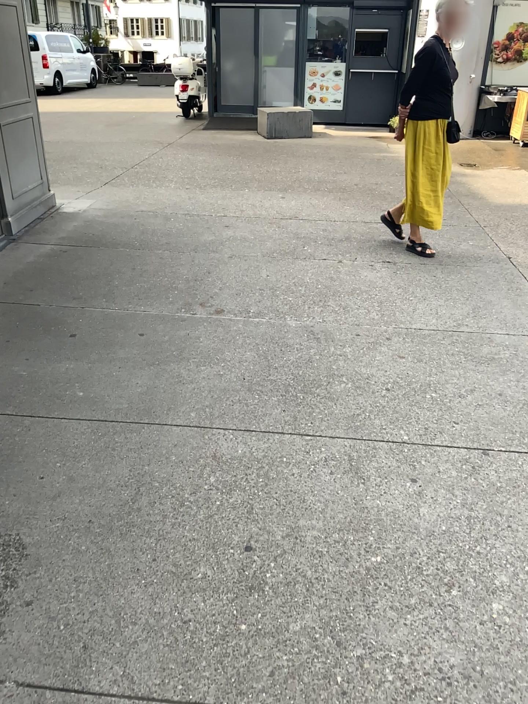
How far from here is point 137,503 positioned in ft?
6.59

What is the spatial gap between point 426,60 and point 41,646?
3965 millimetres

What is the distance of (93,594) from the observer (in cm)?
167

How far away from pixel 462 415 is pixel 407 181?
7.54 feet

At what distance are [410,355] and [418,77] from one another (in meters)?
2.10

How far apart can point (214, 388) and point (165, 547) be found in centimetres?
98

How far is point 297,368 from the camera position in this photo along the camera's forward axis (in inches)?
114

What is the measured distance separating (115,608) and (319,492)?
2.57 feet

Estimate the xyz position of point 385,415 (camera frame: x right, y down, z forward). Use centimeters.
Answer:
(53, 31, 252)

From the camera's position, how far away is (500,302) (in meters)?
3.69

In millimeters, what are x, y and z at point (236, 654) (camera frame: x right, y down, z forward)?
(-68, 798, 1508)

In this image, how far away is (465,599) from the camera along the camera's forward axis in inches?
65.8

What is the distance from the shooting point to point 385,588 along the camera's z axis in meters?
1.70

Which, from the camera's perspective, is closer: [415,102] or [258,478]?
[258,478]

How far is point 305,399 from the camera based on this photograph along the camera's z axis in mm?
2633

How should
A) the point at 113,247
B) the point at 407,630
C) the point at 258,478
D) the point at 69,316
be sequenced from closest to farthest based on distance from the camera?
1. the point at 407,630
2. the point at 258,478
3. the point at 69,316
4. the point at 113,247

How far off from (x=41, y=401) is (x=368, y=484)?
146 centimetres

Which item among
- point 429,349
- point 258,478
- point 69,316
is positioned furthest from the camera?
point 69,316

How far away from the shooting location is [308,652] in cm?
152

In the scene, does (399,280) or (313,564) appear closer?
(313,564)

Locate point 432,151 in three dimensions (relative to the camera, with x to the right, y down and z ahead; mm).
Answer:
(1188, -1358, 4125)

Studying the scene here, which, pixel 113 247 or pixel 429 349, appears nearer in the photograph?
pixel 429 349

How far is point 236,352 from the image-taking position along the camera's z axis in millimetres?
3031
